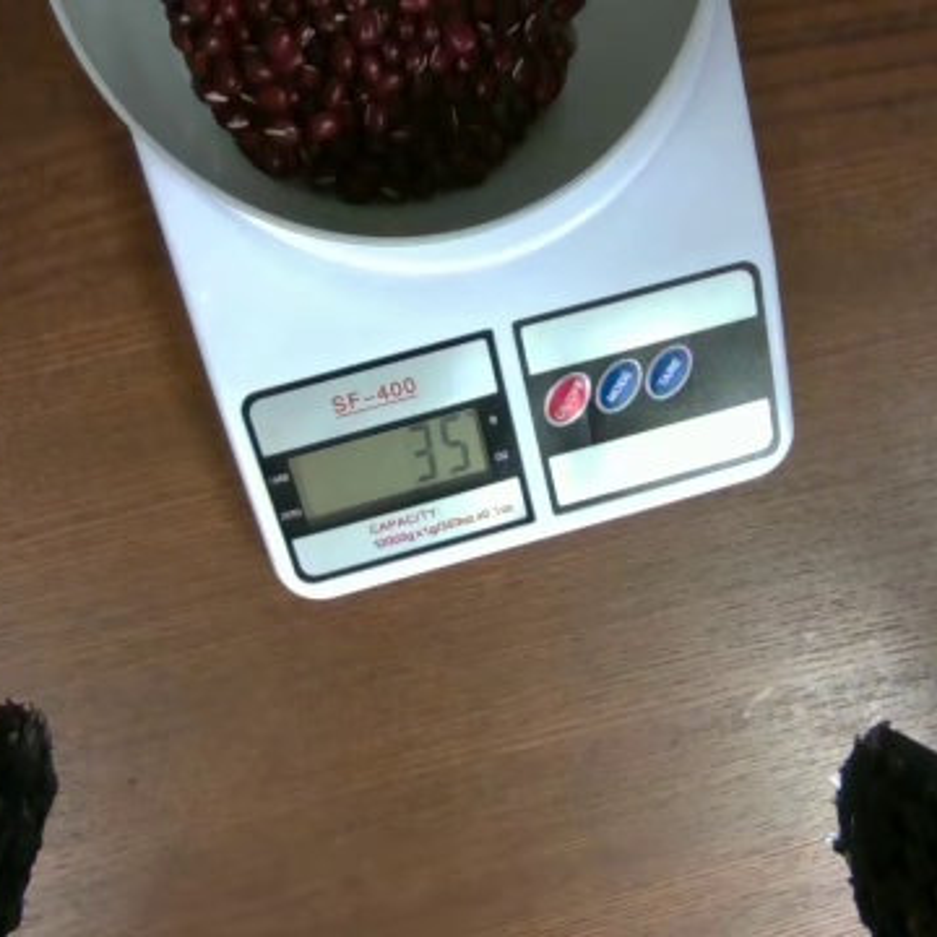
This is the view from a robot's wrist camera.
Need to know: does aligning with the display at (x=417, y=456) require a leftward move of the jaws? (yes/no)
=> Yes
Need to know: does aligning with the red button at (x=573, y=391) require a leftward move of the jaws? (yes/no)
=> No
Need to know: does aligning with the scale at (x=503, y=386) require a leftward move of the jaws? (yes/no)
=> No
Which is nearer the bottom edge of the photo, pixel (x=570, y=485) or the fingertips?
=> The fingertips
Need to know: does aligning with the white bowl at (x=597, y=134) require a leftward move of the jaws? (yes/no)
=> No
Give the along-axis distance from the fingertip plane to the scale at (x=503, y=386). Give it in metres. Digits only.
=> 0.143
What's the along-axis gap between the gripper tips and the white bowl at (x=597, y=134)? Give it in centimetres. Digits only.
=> 10.8
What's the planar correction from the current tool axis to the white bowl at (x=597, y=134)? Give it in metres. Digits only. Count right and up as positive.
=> (0.027, 0.058)
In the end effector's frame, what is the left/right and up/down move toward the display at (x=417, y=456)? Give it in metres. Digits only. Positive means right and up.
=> (-0.011, -0.025)
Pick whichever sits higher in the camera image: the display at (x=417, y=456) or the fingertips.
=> The display at (x=417, y=456)
